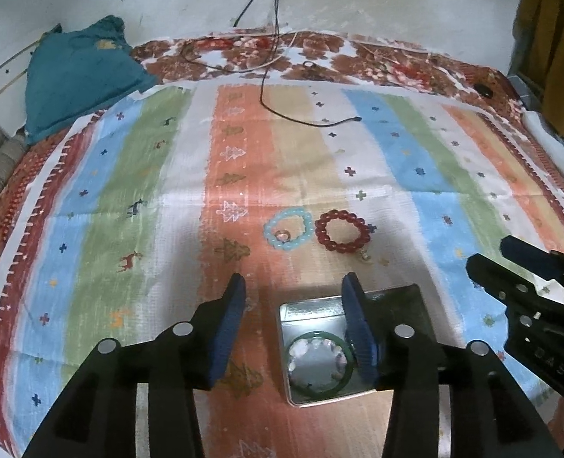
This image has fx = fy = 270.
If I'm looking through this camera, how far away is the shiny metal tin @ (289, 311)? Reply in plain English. The depth of the shiny metal tin @ (289, 311) is 23 centimetres.
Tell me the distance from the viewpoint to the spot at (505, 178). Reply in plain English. From the lens, the spot at (505, 178) is about 46 centimetres away.
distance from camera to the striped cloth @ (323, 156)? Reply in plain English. Measured from the camera, the striped cloth @ (323, 156) is 44 centimetres away.
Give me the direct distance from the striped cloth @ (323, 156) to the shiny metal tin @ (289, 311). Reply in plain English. The distance of the striped cloth @ (323, 156) from the shiny metal tin @ (289, 311) is about 29 centimetres.
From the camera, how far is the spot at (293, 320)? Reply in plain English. Relative to the camera, the spot at (293, 320) sits at a depth of 26 centimetres.
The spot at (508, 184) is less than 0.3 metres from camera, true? no
